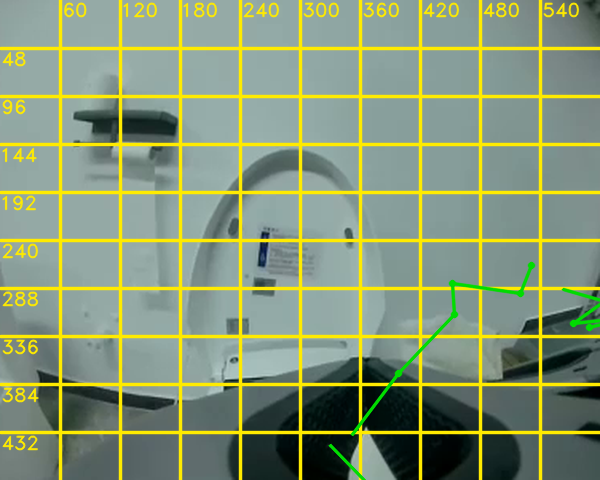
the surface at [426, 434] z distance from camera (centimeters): 6
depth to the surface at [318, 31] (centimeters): 57
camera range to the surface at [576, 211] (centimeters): 79
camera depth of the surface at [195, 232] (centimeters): 71
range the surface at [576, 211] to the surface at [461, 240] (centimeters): 94
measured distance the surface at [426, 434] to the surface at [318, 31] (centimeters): 84
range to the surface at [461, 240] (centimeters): 77
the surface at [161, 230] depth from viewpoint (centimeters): 70
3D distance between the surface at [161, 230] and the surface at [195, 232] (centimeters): 10
